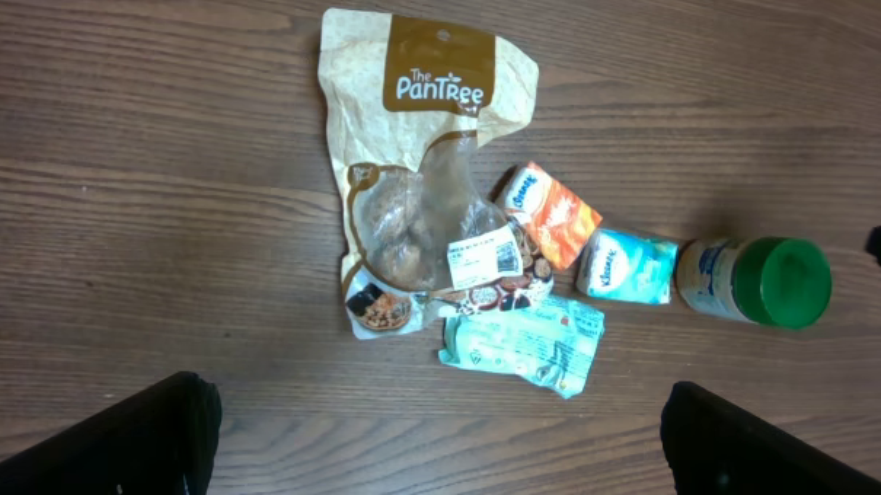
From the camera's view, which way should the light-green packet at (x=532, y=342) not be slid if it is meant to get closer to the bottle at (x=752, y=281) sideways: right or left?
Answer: Left.
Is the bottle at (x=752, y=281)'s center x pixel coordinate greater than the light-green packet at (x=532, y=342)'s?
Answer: Yes.
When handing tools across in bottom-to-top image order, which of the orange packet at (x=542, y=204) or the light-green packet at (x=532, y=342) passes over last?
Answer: The orange packet.
